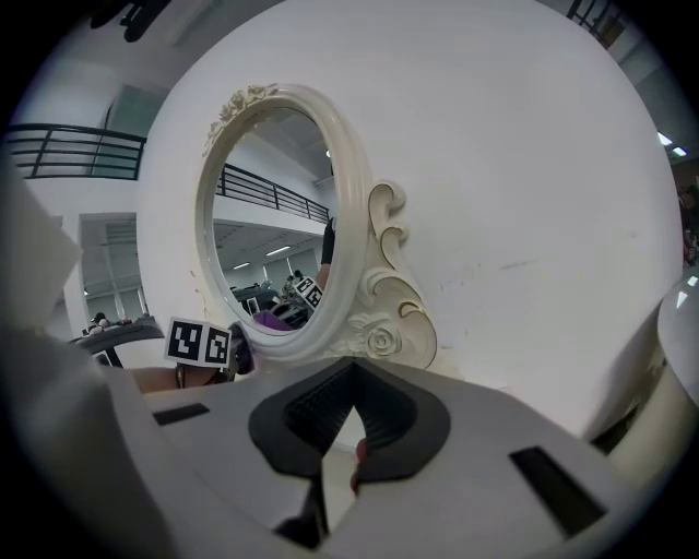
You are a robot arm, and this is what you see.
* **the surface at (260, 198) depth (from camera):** 3341 millimetres
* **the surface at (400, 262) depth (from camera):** 232 millimetres
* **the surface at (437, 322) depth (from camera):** 260 millimetres
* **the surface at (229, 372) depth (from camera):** 242 millimetres
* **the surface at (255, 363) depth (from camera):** 318 millimetres
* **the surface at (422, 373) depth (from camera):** 81 millimetres
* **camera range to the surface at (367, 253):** 232 millimetres
